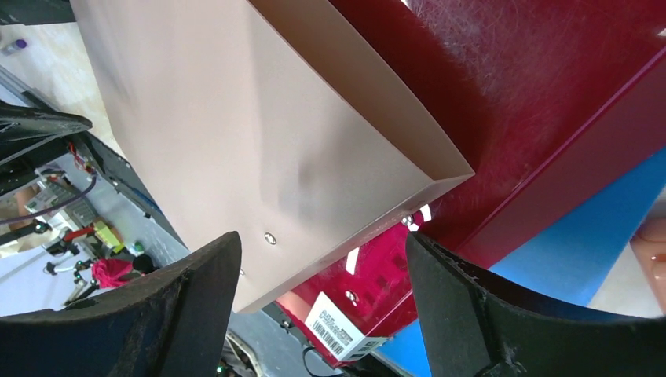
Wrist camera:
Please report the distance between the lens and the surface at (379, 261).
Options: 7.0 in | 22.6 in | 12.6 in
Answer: 7.0 in
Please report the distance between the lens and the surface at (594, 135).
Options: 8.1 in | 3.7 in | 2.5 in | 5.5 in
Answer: 3.7 in
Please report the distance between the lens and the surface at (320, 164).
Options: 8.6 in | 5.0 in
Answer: 5.0 in
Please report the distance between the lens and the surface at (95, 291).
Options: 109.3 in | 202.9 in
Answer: 109.3 in
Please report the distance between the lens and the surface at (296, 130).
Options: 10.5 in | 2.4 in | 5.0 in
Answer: 5.0 in
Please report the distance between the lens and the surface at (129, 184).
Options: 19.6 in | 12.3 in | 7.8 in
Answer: 19.6 in
